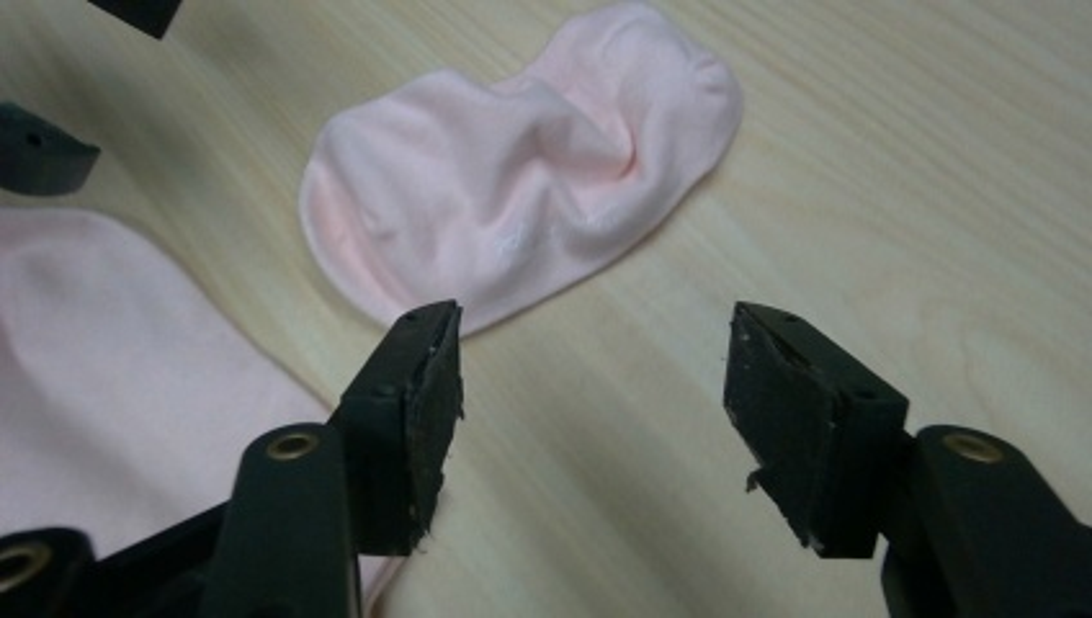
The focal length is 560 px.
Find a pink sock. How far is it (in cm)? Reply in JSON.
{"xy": [488, 189], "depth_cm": 16.4}
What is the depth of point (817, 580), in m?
0.14
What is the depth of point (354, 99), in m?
0.20
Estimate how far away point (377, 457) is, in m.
0.07
